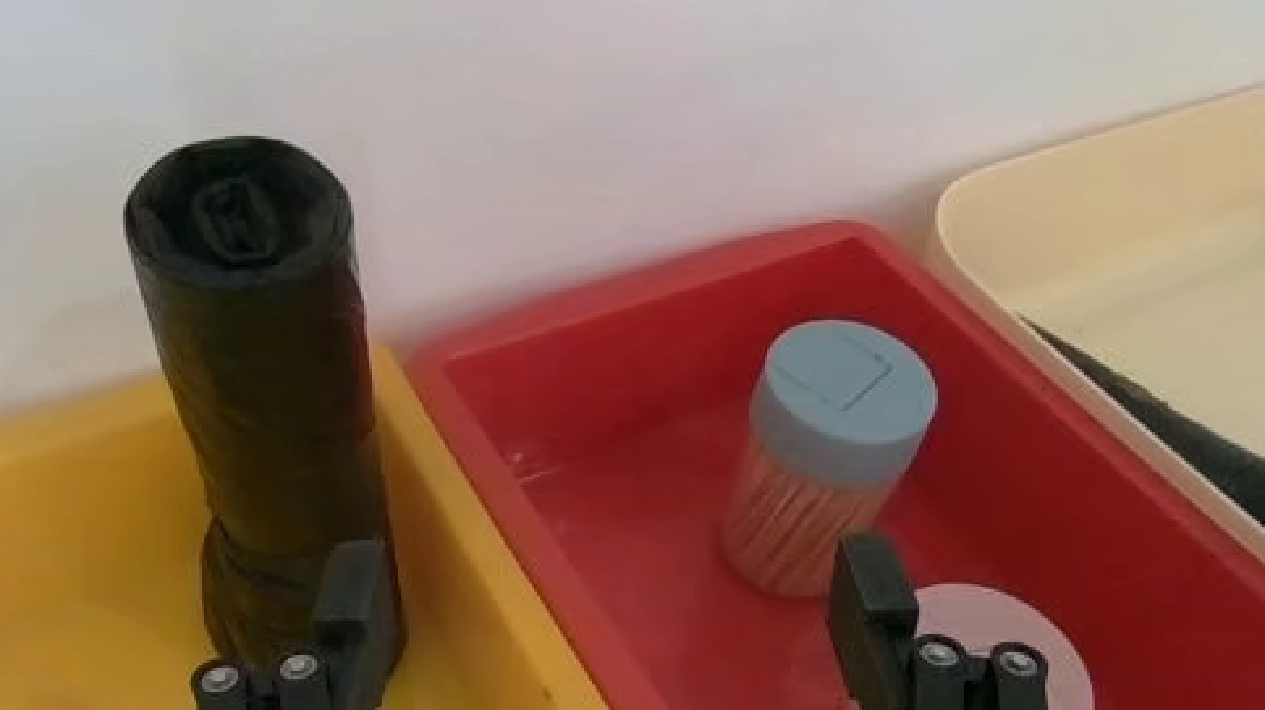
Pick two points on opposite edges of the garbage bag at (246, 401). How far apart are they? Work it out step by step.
Real size ≈ 4.0 cm
Endpoints: (178, 415), (370, 376)
Size in the image = √((370 - 178)² + (415 - 376)²) = 196 px
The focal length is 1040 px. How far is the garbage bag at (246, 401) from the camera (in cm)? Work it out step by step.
Depth = focal length × real size / size in the image = 1040 × 4.0 / 196 = 21.2 cm
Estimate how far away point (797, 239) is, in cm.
36.5
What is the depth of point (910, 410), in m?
0.29
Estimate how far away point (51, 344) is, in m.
0.27
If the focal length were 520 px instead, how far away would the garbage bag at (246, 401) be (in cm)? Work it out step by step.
Depth = focal length × real size / size in the image = 520 × 4.0 / 196 = 10.6 cm
